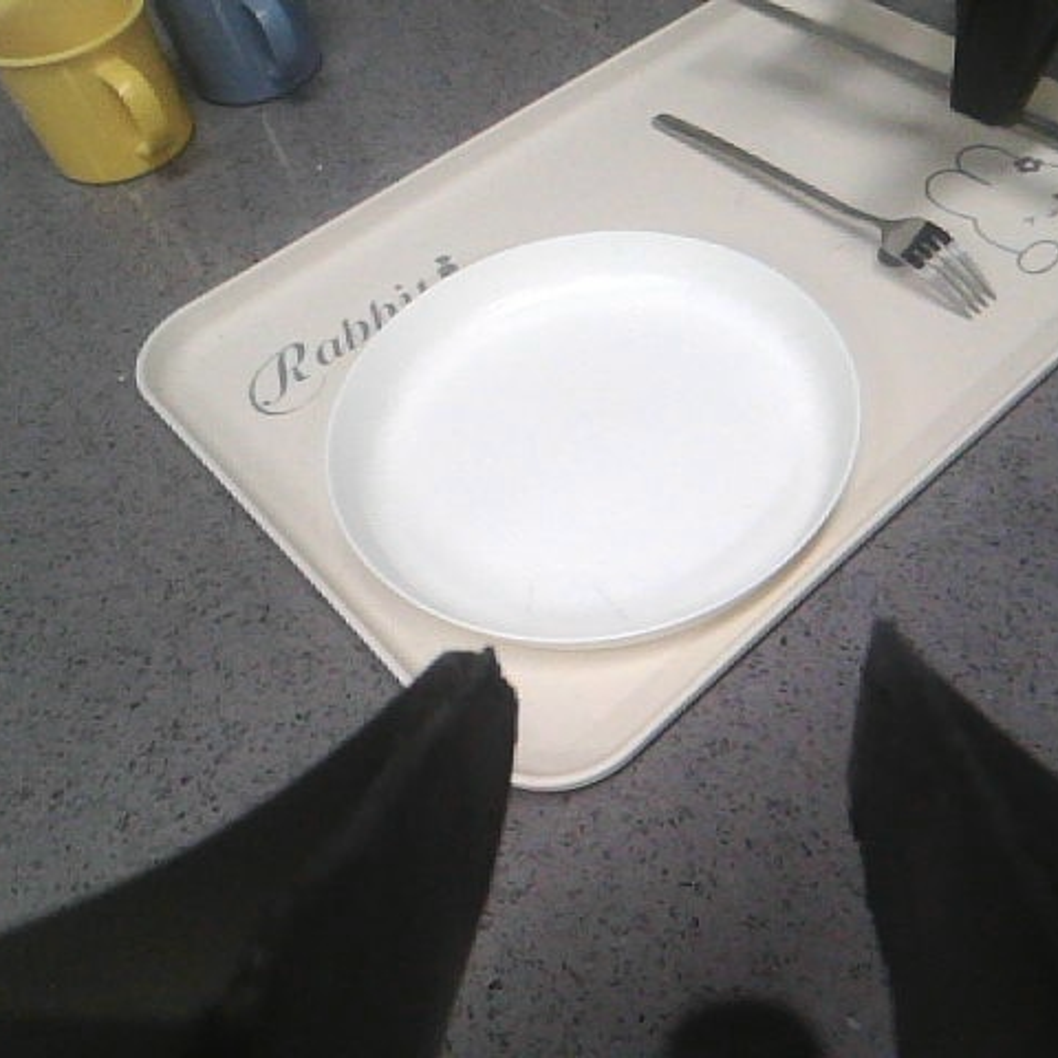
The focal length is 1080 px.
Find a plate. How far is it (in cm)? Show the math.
Pixel: (596, 435)
Edges: (329, 439), (856, 439)
Size in pixels = 856 - 329 = 527 px
Physical size ≈ 18.0 cm
Depth = focal length × physical size / size in pixels = 1080 × 18.0 / 527 = 36.9 cm
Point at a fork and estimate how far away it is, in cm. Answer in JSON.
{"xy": [913, 241], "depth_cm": 42.9}
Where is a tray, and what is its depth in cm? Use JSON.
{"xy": [243, 369], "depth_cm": 42.5}
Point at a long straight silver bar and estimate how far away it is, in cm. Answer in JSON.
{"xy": [1056, 133], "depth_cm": 46.2}
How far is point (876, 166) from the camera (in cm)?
47.5
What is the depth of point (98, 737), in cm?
33.5
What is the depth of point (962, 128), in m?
0.486
